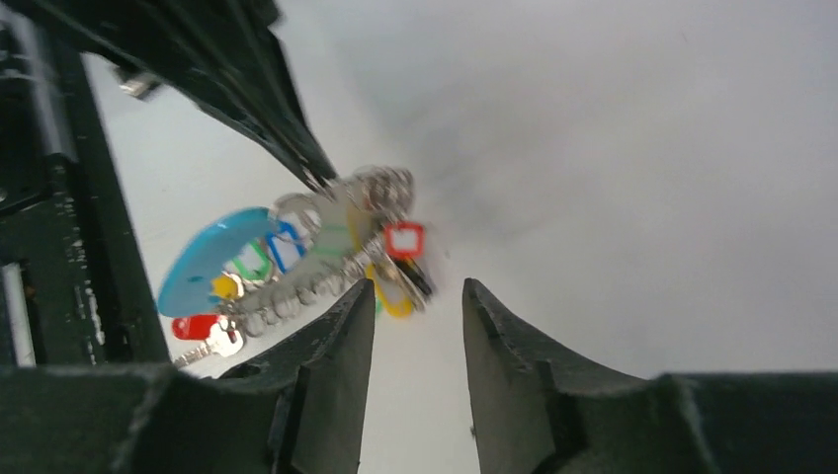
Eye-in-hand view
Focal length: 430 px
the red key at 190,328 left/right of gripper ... left
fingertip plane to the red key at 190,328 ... 6.4 centimetres
